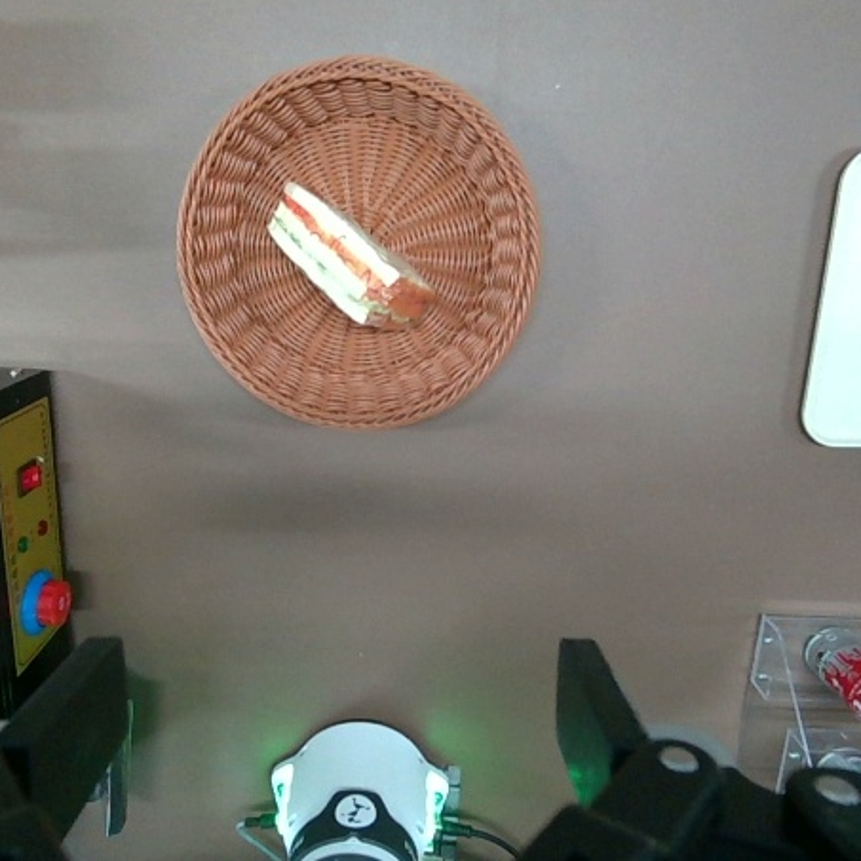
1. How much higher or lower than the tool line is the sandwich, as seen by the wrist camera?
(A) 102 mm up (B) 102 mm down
(A)
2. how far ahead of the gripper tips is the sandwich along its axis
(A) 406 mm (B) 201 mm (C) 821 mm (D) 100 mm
(A)
